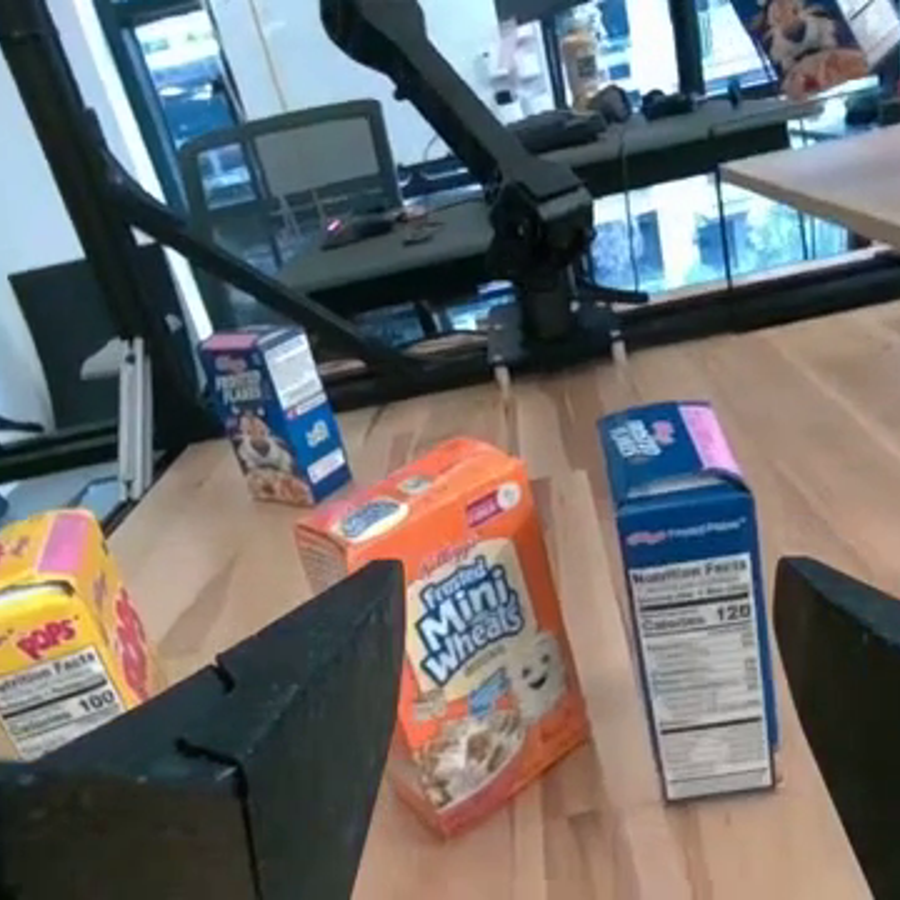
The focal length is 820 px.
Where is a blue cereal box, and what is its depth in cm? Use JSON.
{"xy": [683, 498], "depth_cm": 23.7}
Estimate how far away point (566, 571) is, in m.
0.443
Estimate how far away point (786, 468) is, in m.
0.495
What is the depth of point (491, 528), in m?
0.277
